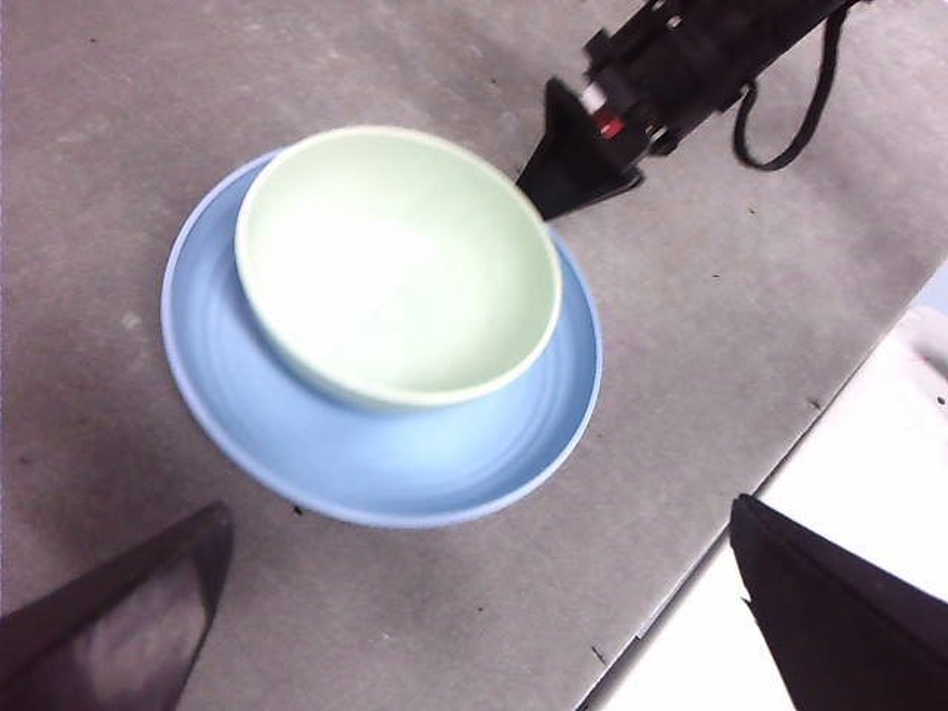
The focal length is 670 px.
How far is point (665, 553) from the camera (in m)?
0.354
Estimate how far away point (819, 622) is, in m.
0.093
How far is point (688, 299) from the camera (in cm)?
44.8
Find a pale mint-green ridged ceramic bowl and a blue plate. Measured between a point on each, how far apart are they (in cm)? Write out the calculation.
Pale mint-green ridged ceramic bowl: at (400, 267), depth ≈ 34.4 cm
Blue plate: at (449, 465), depth ≈ 31.4 cm
Gap across the image ≈ 10.1 cm
Depth gap = 34.4 − 31.4 = 3.0 cm
Straight-line distance = √(gap across the image² + depth gap²) = √(10.1² + 3.0²) = 10.5 cm
